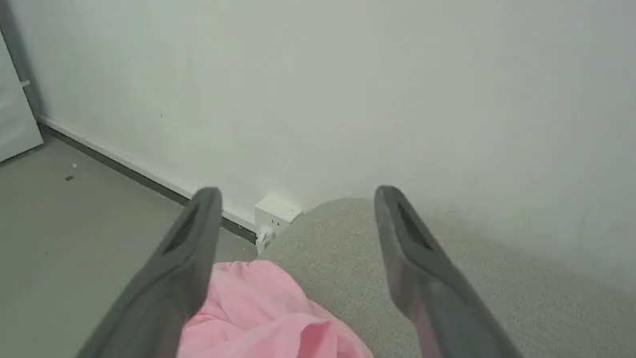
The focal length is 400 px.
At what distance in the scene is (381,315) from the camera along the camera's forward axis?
334mm

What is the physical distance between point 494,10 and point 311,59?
28.5 centimetres

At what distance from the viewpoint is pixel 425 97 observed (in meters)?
0.55

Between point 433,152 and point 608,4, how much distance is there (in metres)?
0.28

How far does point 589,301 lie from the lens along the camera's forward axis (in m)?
0.35

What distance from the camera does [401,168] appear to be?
2.108 ft

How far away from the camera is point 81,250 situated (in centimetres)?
81.8

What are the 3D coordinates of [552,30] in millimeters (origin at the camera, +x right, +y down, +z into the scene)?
(253, -159, 411)

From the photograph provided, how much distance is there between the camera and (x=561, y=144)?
475 mm

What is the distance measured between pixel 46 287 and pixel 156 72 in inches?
18.25

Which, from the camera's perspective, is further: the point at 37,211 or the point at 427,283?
the point at 37,211

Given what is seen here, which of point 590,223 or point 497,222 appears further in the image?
point 497,222

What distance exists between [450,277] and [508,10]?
44.7 centimetres

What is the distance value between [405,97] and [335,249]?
0.28 meters

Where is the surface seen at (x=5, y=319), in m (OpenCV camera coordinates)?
(-0.541, 0.244, 0.683)

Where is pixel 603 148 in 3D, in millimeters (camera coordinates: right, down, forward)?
(327, -35, 449)

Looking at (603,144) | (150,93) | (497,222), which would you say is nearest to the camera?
(603,144)

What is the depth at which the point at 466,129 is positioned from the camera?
53.8cm

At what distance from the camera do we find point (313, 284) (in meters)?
0.36

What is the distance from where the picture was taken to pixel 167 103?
83.0 cm

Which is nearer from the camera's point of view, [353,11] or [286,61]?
[353,11]

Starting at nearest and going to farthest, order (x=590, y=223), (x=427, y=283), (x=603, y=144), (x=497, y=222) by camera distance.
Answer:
1. (x=427, y=283)
2. (x=603, y=144)
3. (x=590, y=223)
4. (x=497, y=222)

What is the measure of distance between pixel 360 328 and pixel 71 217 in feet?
2.69
